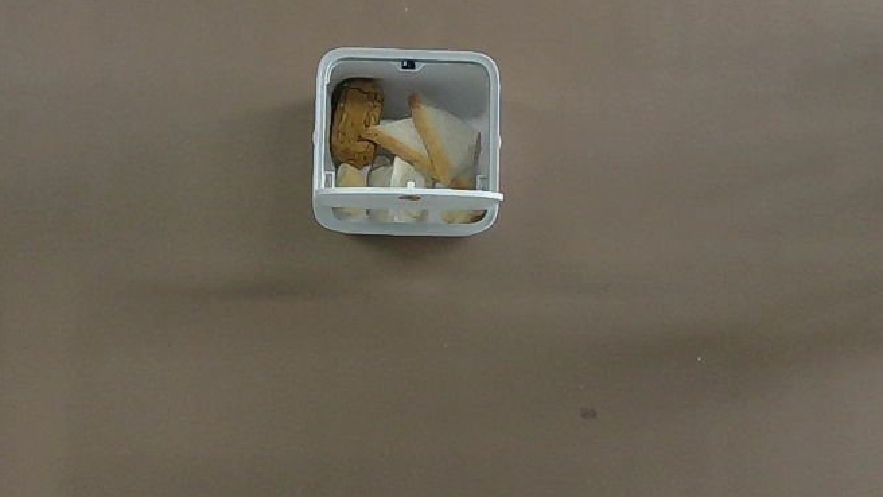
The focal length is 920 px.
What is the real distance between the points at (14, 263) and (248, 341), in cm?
22.9
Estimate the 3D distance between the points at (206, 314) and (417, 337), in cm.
19.8
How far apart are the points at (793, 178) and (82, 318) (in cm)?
68.4
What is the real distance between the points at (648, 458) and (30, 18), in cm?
71.7
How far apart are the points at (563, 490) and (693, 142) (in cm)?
34.8
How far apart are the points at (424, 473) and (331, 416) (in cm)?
9.9
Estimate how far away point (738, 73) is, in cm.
89.4
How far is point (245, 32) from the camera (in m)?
0.90
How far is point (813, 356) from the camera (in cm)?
85.8
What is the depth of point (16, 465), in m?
0.83
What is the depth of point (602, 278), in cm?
86.7
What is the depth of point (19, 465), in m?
0.83
